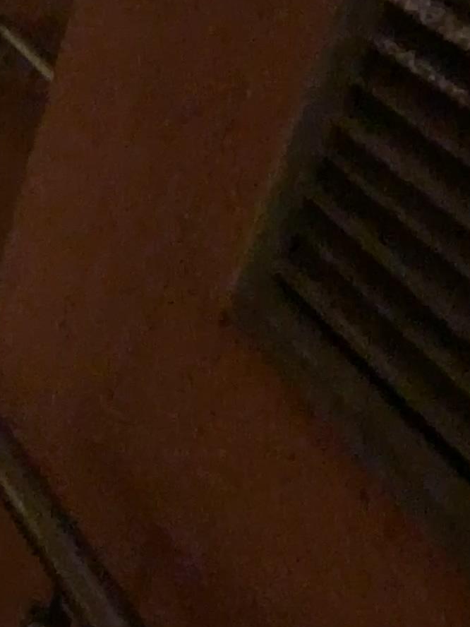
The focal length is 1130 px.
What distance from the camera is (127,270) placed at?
3.53 feet

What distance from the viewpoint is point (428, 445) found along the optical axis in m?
0.72

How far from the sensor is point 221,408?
0.94m

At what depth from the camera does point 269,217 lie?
886 mm

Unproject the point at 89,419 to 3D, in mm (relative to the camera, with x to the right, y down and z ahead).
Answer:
(-144, 106, 1145)

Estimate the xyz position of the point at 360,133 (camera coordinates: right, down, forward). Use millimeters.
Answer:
(87, -126, 794)

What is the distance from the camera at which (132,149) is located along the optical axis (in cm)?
108

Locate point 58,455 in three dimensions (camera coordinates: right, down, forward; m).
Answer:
(-0.18, 0.15, 1.17)

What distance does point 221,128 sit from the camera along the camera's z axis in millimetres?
971

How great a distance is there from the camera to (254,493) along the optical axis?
898mm

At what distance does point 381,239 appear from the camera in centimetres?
77

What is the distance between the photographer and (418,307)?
73 cm
